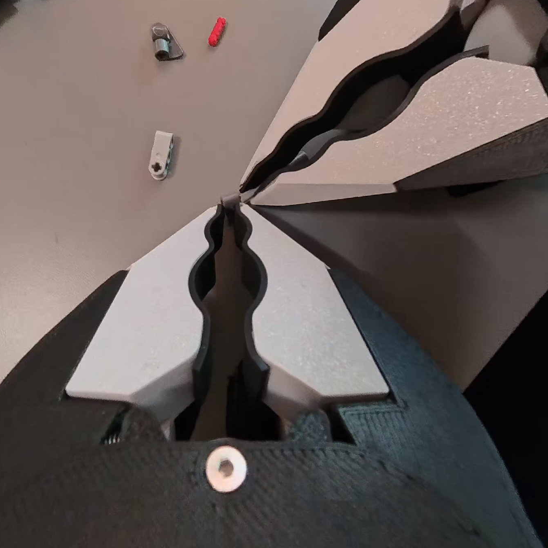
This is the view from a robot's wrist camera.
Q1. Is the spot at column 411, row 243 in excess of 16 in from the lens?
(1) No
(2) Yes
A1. (1) No

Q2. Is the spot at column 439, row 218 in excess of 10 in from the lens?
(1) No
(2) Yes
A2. (1) No

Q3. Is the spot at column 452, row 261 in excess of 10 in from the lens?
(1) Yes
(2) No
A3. (2) No

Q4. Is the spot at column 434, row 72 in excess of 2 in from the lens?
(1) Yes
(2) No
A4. (1) Yes

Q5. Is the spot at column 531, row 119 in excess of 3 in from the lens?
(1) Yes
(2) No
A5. (1) Yes

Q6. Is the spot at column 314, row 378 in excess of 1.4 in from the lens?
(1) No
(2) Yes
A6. (2) Yes

